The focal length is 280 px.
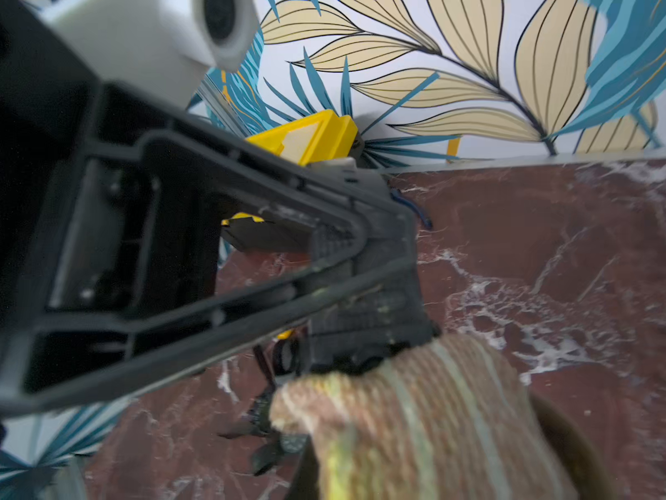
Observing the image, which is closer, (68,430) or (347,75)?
(347,75)

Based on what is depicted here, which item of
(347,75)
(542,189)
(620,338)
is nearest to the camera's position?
(620,338)

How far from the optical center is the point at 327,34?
0.46 meters

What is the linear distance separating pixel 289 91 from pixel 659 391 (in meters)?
0.66

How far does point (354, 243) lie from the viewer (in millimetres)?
68

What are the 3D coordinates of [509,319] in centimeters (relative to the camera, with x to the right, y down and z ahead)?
(20.6, 7.5, 31.8)

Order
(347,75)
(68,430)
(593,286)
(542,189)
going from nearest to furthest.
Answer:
(593,286), (542,189), (347,75), (68,430)

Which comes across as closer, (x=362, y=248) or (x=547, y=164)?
(x=362, y=248)

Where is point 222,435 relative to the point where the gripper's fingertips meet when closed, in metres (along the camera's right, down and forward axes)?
(-0.163, 0.198, 0.317)

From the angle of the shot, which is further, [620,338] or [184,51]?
[620,338]

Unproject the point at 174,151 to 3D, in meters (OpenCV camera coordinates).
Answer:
(-0.037, -0.022, 0.067)

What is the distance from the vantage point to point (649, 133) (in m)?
0.35

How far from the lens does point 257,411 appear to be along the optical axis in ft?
1.20

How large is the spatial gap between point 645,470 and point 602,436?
0.03 m

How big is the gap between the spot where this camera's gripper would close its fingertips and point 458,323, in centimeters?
29.6

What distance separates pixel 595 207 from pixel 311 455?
0.44 meters

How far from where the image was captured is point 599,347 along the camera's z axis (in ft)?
0.87

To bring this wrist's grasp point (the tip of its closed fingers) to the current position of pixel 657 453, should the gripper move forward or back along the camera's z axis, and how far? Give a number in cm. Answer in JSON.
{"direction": "forward", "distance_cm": 11.9}

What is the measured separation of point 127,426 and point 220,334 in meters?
0.68

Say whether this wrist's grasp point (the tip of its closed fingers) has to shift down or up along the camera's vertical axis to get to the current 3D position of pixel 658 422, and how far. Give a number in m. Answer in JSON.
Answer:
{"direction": "down", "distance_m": 0.083}

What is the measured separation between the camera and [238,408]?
1.459 feet

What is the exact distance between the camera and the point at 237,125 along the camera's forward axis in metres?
0.74

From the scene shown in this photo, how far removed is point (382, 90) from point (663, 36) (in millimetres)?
337

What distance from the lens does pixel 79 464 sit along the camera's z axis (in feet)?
1.85

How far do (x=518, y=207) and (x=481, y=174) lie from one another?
0.09 m

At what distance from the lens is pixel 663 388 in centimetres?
23.1

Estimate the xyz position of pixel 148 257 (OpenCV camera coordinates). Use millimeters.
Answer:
(-41, 2, 64)
